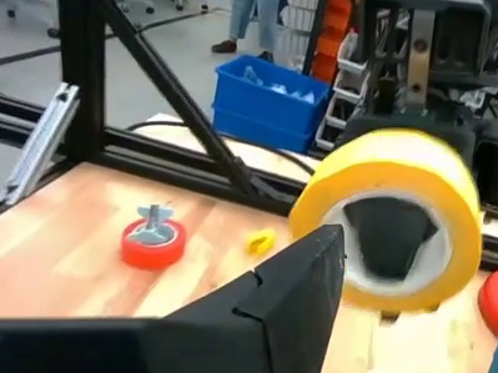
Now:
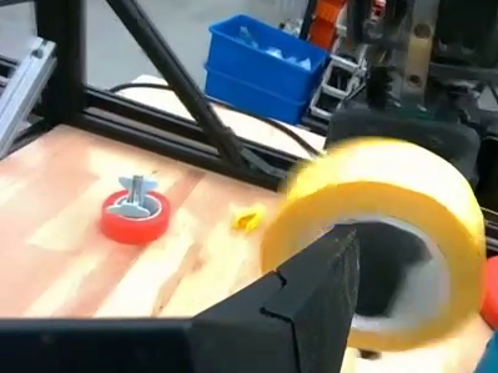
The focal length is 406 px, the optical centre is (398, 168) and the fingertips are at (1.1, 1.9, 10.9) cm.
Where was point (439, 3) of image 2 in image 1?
[434, 23]
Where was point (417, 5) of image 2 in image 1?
[415, 25]
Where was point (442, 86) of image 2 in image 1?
[442, 101]
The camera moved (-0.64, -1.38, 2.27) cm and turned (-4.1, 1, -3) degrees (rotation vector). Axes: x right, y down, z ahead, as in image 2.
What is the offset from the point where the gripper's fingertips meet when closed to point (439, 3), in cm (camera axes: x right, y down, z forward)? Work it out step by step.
Match in image 1: (434, 23)
Lens distortion: small
Without the rotation = (434, 23) rotated by (4.1, -1, 3) degrees = (436, -8)
Disparity in y = -8 - 3 = -11 px
Pixels from centre = -8 - 168 = -176 px
Depth = (focal length × move down - pixels from centre × move ahead) / disparity = (406 × (-1.38) - (-176) × 2.27) / (-11) = (-560.28 - (-399.52)) / (-11) = -160.76 / (-11) = 14.6 cm
Right of the camera = (x - centre x) × depth / focal length = (439 - 398) × 14.6 / 406 = 1.5 cm
Down from the camera = (y - centre y) × depth / focal length = (3 - 168) × 14.6 / 406 = -5.9 cm
From the fingertips = (right, down, depth) - fingertips = (1.5, -5.9, 14.6) - (1.1, 1.9, 10.9) = (0.4, -7.8, 3.7) cm
Between the fingers? no
